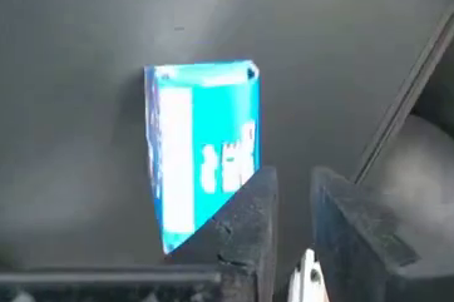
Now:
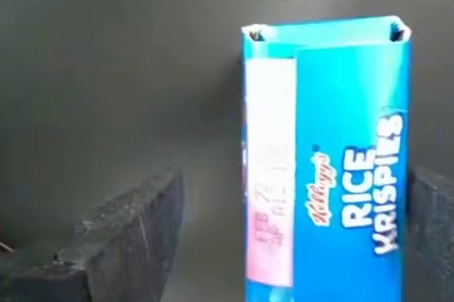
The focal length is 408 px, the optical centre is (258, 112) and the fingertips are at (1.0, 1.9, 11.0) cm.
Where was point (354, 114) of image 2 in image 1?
[227, 124]
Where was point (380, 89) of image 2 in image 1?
[242, 109]
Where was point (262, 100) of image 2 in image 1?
[171, 117]
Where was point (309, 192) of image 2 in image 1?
[200, 175]
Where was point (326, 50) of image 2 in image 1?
[209, 88]
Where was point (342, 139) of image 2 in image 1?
[221, 138]
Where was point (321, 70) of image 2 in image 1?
[207, 99]
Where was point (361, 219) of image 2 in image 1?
[234, 186]
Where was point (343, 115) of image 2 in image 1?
[221, 124]
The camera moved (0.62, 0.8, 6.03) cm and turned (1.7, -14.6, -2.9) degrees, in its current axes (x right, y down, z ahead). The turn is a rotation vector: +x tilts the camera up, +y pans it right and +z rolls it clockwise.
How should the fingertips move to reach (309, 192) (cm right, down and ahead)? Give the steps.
Match in image 1: (200, 175)
Lens distortion: small
With the camera's turn undone = (200, 175) rotated by (-1.7, 14.6, 2.9) degrees = (301, 187)
Disparity in x = 301 − 309 = -8 px, too small to triangulate
Estimated depth ≈ 10.4 cm
Right of the camera = (x − centre x) × depth ÷ focal length = (309 − 258) × 10.4 ÷ 408 = 1.3 cm
Down from the camera = (y − centre y) × depth ÷ focal length = (192 − 112) × 10.4 ÷ 408 = 2.0 cm
From the fingertips = (right, down, depth) − fingertips = (1.3, 2.0, 10.4) − (1.0, 1.9, 11.0) = (0.3, 0.1, -0.6) cm
Between the fingers? yes
